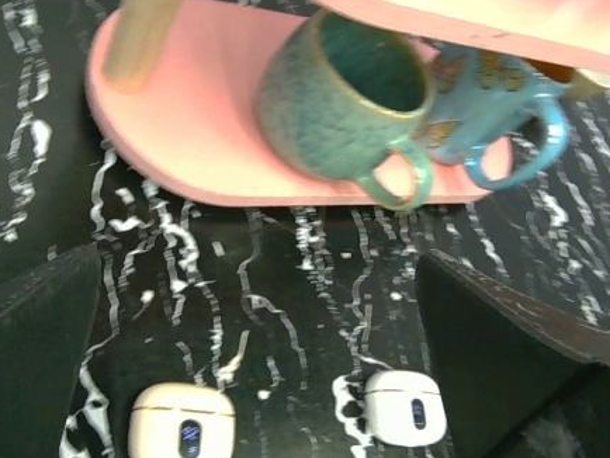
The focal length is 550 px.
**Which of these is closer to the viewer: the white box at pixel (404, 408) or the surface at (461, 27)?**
The surface at (461, 27)

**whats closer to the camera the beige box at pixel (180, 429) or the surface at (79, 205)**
The beige box at pixel (180, 429)

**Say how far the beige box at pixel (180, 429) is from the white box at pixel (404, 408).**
144 mm

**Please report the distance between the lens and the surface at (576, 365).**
79 mm

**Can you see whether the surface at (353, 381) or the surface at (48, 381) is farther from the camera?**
The surface at (353, 381)

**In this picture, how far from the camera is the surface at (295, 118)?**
342 mm

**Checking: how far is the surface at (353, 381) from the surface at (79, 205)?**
207 mm

